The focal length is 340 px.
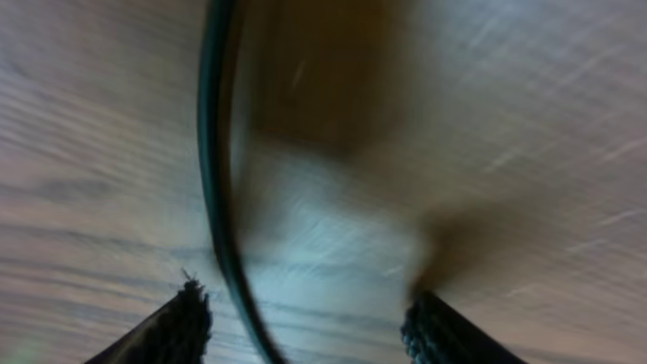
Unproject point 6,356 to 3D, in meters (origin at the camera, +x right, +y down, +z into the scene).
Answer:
(-0.131, 0.072, 0.138)

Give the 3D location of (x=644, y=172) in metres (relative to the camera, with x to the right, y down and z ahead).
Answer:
(0.072, -0.002, 0.078)

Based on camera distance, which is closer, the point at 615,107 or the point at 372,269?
the point at 615,107

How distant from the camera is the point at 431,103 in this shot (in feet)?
0.247

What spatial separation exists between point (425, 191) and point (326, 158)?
0.085 ft

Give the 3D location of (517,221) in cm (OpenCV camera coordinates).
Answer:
(4.9, 1.0, 8.6)

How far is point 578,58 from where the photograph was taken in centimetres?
6.9

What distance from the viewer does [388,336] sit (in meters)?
0.110

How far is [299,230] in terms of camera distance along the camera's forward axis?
0.310 feet

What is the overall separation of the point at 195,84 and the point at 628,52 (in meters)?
0.090

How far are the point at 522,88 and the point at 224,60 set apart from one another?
0.064 meters

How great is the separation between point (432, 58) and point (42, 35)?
0.289ft

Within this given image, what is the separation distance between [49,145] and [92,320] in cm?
6.9

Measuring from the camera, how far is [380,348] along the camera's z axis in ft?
0.371

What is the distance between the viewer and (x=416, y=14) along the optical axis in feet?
0.222

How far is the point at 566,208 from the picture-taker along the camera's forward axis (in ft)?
0.274

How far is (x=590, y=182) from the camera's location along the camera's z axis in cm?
8.0

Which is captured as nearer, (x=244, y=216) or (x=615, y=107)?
(x=615, y=107)

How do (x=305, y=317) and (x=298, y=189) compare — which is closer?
(x=298, y=189)

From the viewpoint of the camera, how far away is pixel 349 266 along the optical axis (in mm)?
98

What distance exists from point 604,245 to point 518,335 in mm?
37
